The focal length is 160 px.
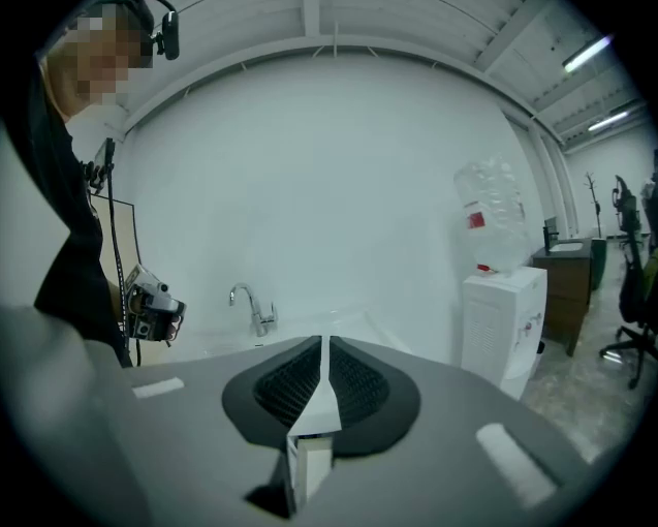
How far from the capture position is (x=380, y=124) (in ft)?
2.427

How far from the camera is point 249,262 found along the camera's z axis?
2.371ft

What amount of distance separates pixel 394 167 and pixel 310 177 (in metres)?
0.463

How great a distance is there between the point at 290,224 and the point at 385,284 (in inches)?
21.79

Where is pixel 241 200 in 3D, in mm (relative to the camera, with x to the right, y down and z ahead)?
(-456, -326, 716)

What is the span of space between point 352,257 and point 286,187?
1.586 ft

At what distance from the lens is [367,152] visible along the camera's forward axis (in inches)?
29.14

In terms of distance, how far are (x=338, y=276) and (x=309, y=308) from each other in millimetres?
209

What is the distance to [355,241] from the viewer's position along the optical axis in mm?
745

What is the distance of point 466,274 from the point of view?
0.777 metres

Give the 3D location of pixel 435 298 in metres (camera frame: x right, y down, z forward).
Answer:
(0.592, 0.194, 0.769)

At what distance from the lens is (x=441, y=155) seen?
76.0 cm

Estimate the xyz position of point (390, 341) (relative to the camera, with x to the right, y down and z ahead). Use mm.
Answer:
(326, 410, 746)

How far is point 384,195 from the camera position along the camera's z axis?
748 millimetres

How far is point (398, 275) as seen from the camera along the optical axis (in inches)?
29.81

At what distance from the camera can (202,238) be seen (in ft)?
2.325

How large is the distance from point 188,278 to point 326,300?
2.603 feet

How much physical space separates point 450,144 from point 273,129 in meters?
1.174
